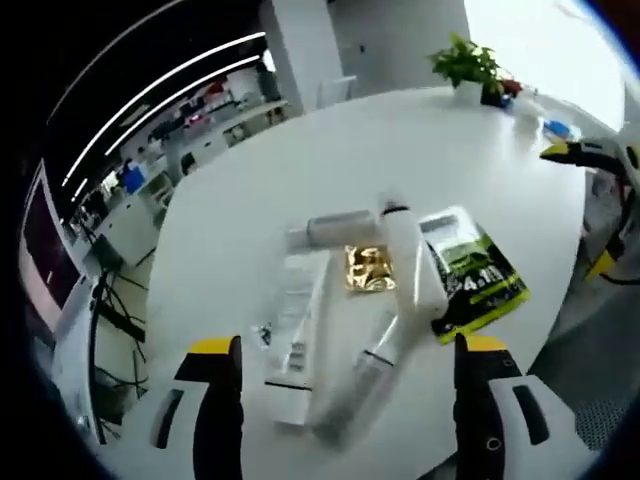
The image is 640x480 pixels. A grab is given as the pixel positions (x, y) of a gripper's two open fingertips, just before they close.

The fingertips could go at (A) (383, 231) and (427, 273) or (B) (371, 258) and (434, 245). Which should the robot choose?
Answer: B

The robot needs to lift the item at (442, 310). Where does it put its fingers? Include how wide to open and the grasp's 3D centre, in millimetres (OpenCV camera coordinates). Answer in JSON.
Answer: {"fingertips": [[369, 265], [437, 246]], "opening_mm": 81, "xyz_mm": [70, 10, 225]}

